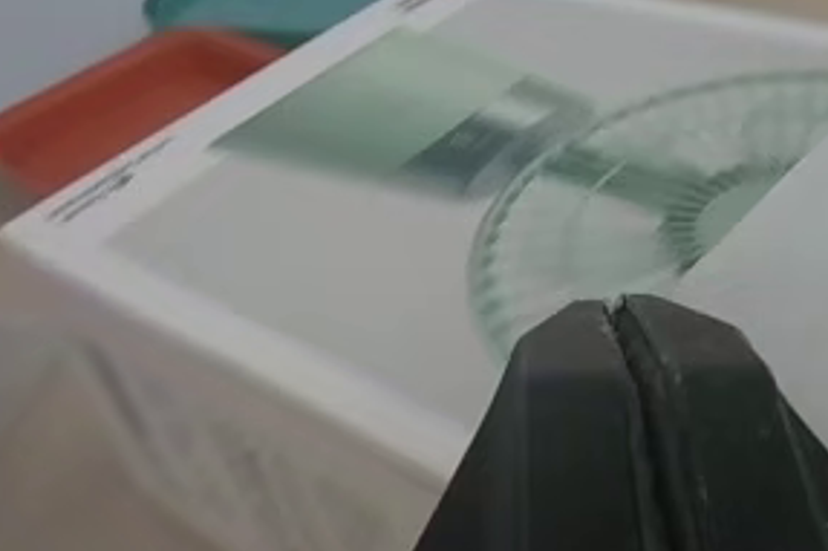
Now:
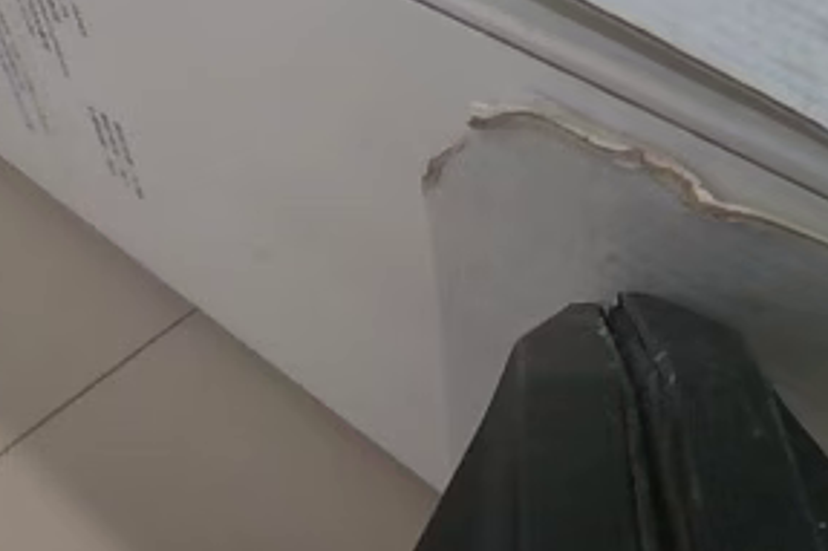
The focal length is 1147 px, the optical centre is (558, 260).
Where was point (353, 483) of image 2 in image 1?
out of view
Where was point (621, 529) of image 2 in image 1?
on the gripper
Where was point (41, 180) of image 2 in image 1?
out of view
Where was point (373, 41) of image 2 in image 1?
out of view
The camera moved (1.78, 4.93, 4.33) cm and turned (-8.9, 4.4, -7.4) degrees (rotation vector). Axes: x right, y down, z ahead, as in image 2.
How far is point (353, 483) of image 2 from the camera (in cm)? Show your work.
In image 1: out of view, so can't triangulate
Estimated depth: about 16.4 cm
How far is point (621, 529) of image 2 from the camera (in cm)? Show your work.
In image 1: it moves with the camera, so can't triangulate
Estimated depth: about 7.0 cm
